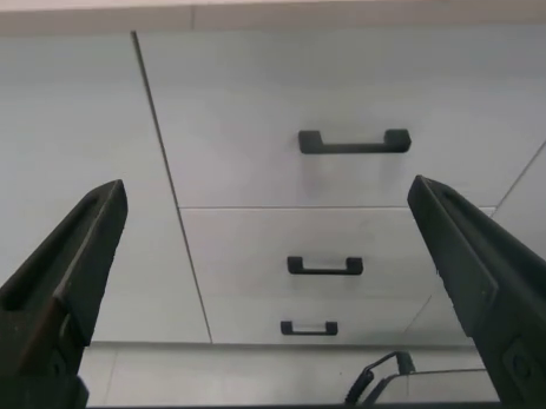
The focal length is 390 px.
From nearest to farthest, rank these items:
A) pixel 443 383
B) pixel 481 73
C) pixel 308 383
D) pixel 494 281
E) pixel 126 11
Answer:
pixel 494 281 < pixel 126 11 < pixel 481 73 < pixel 443 383 < pixel 308 383

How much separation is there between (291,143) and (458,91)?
0.15m

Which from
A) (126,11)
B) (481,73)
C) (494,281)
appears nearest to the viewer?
(494,281)

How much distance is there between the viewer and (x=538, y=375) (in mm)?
78

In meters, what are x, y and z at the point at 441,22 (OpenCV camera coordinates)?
(0.122, -0.132, 0.287)

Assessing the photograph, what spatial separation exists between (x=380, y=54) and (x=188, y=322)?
0.58m

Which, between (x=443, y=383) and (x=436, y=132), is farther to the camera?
(x=443, y=383)

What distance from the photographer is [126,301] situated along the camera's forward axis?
636mm

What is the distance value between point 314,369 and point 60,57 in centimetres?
82.8

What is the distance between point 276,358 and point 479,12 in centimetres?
81.6

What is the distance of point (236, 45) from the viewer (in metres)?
0.30

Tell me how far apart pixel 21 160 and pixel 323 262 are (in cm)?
40.0

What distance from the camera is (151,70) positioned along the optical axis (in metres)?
0.31

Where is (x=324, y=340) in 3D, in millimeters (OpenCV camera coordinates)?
(106, 281, 799)

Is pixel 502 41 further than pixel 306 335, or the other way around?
pixel 306 335

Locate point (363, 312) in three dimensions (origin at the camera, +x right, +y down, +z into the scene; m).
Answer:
(0.159, 0.192, 0.689)

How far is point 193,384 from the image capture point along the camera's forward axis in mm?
869

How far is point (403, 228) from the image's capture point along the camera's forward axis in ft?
1.63

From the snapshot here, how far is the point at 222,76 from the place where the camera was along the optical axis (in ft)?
1.04

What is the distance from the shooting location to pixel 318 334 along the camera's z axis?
0.73 meters

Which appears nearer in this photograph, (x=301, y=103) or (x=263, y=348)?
(x=301, y=103)

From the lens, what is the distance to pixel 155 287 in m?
0.60

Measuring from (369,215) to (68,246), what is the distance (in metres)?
0.42
